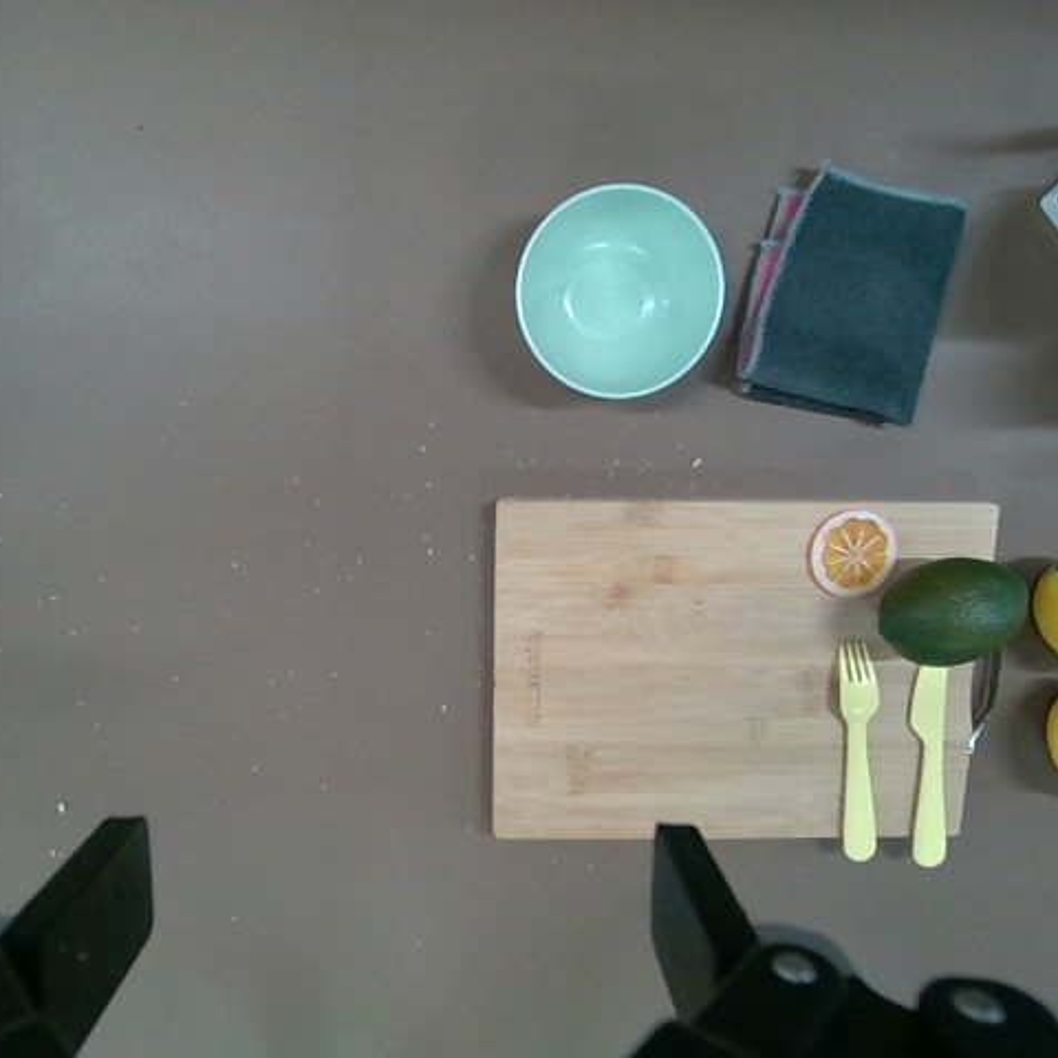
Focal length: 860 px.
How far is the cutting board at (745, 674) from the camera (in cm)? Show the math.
True size ≈ 23.4 cm
Edge pixels: (745, 503), (745, 836)
Size in the image = 836 - 503 = 333 px
Distance = focal length * true size / size in the image = 860 * 23.4 / 333 = 60.4 cm
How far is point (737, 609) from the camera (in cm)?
56.2
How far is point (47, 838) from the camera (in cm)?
60.8
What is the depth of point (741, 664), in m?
0.569
